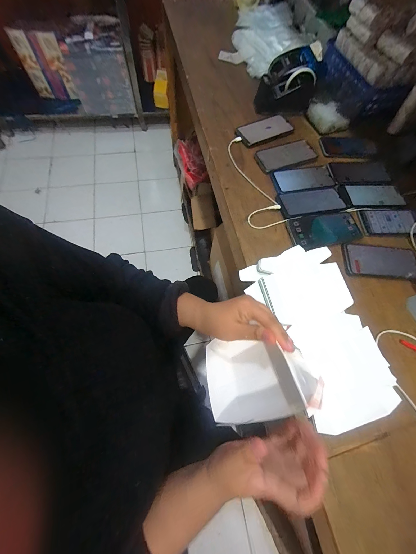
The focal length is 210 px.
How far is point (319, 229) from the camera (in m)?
0.49
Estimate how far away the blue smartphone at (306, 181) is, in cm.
56.0
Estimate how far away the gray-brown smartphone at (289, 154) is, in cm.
59.2
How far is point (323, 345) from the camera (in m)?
0.40
